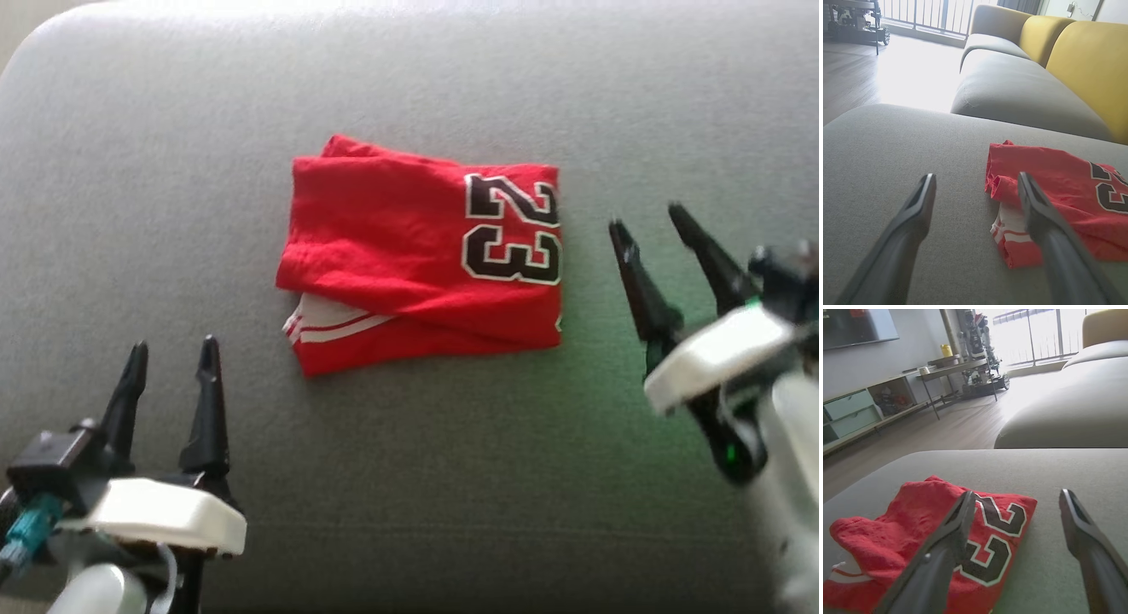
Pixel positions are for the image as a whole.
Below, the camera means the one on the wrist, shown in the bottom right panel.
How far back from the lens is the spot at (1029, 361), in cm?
Its depth is about 364.5 cm.
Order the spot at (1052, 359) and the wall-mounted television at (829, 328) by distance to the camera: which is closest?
The wall-mounted television at (829, 328) sits closer.
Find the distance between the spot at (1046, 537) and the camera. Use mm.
It's about 218 mm away.
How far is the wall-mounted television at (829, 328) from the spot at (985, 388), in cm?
Roughly 174.3 cm in a straight line.
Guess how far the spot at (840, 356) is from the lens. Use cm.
I'd say 239.3 cm.
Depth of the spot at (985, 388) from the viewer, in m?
The camera is 2.954 m from the spot at (985, 388).
